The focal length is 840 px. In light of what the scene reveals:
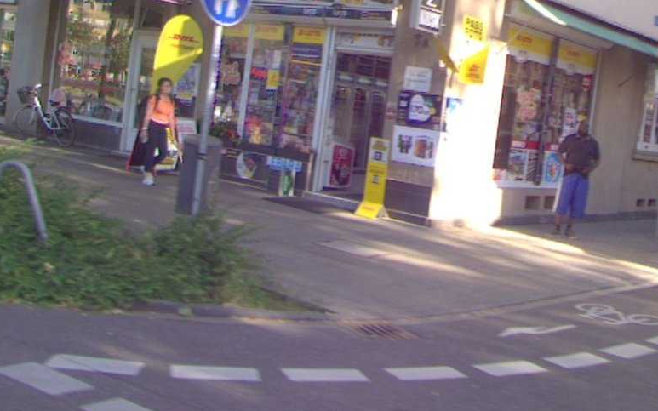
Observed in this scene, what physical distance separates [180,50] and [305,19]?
248cm

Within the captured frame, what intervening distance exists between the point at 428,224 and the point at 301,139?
321cm

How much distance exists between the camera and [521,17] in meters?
12.8

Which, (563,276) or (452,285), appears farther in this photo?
(563,276)

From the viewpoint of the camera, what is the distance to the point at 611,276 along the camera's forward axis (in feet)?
33.8

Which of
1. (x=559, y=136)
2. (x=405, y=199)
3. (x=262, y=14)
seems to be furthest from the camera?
(x=559, y=136)

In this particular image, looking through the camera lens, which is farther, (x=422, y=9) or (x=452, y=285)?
(x=422, y=9)

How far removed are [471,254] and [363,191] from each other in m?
4.67

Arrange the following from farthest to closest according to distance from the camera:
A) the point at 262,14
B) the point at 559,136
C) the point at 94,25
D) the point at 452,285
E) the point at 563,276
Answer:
the point at 94,25 → the point at 559,136 → the point at 262,14 → the point at 563,276 → the point at 452,285

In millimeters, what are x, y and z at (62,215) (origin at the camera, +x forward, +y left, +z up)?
(7503, 2226, -63)

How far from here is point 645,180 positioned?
17.8 metres

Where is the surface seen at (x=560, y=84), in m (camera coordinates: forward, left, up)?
(14.72, -4.20, 2.10)

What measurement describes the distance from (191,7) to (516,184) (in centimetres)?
648

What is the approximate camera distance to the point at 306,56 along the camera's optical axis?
45.0 ft

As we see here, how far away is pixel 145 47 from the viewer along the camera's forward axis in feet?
53.5

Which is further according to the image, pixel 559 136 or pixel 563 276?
pixel 559 136

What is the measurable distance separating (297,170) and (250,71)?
208cm

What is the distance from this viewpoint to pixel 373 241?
34.5ft

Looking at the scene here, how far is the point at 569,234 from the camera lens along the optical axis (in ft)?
42.7

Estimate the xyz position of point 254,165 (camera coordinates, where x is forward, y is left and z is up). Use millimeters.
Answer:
(14173, 1184, 646)

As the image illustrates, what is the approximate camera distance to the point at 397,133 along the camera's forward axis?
12.3m

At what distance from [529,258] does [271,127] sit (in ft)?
17.8

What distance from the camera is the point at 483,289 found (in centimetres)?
848
